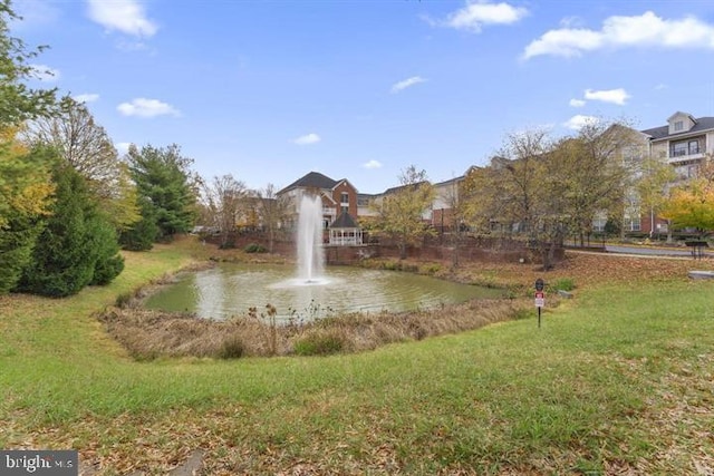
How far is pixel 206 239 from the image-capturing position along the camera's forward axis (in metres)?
48.5

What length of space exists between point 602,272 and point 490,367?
16.2m

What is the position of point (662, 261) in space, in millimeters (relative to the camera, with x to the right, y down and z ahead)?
(14579, 1119, 17656)

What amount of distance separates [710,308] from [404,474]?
33.4 feet

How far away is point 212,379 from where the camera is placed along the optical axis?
5.95 meters

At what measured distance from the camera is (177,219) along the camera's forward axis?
138ft

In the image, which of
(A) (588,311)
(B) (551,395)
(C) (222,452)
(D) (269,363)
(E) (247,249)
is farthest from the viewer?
(E) (247,249)

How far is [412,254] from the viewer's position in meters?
33.5

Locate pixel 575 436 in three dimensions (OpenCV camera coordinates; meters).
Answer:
(2.05, 1.87, 3.48)

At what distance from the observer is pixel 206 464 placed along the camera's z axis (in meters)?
3.38

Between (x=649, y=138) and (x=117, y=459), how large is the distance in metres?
49.2

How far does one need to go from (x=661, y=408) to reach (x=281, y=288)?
17.3 metres

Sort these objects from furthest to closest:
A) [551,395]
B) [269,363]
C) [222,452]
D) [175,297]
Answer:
[175,297] > [269,363] > [551,395] > [222,452]

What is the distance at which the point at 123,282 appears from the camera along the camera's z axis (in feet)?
65.4

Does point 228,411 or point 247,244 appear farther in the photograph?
point 247,244

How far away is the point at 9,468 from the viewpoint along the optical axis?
329cm

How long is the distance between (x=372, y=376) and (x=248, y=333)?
16.0 feet

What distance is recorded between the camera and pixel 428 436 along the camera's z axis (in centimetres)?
363

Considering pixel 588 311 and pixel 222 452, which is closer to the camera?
pixel 222 452

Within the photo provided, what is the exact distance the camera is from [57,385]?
547 cm

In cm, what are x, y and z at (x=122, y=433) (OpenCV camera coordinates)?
(-251, 209, 396)

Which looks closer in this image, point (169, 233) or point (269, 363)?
point (269, 363)

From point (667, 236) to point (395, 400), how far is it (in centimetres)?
3738
